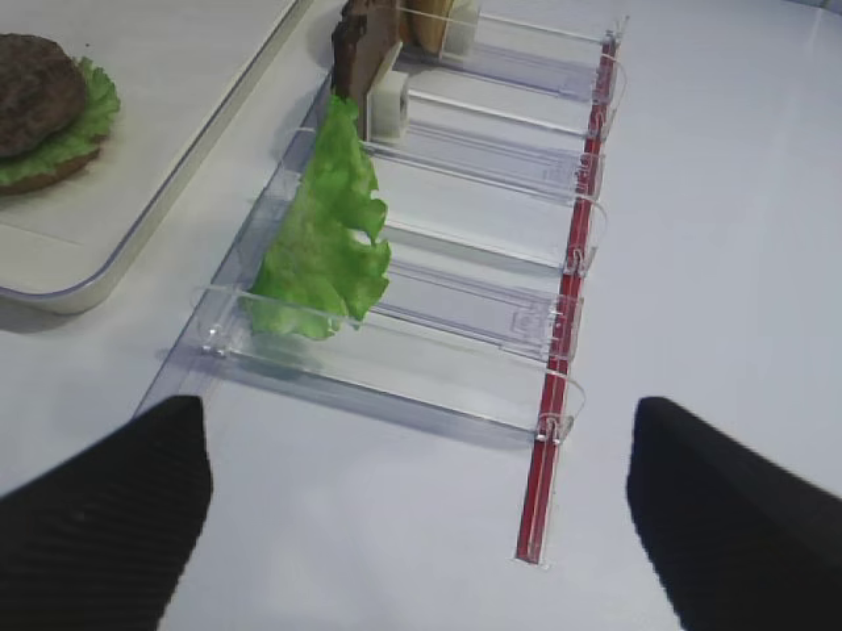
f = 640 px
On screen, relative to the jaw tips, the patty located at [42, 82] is higher.
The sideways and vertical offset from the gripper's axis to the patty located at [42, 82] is 20.7 centimeters to the left and 4.6 centimeters up.
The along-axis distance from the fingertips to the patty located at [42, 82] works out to 27.0 centimeters.
